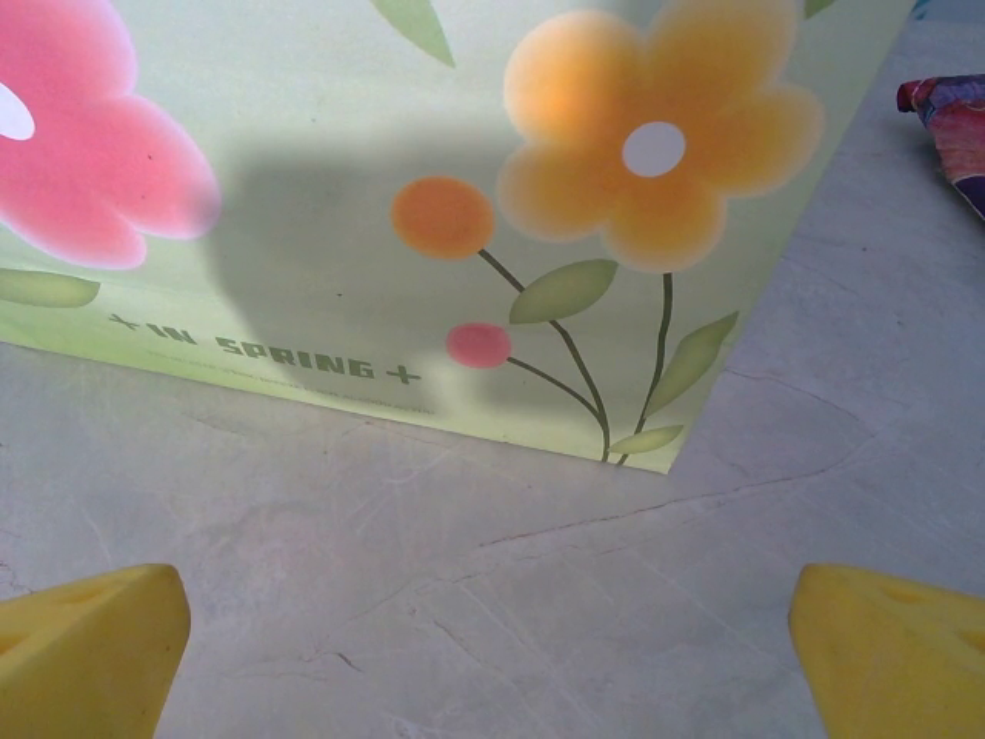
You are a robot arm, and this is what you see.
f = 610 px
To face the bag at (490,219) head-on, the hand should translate 0 mm to the right and 51 mm up.
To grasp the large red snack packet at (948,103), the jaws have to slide right.
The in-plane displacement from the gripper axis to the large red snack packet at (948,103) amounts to 192 mm to the right and 63 mm up.
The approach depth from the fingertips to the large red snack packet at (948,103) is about 202 mm.
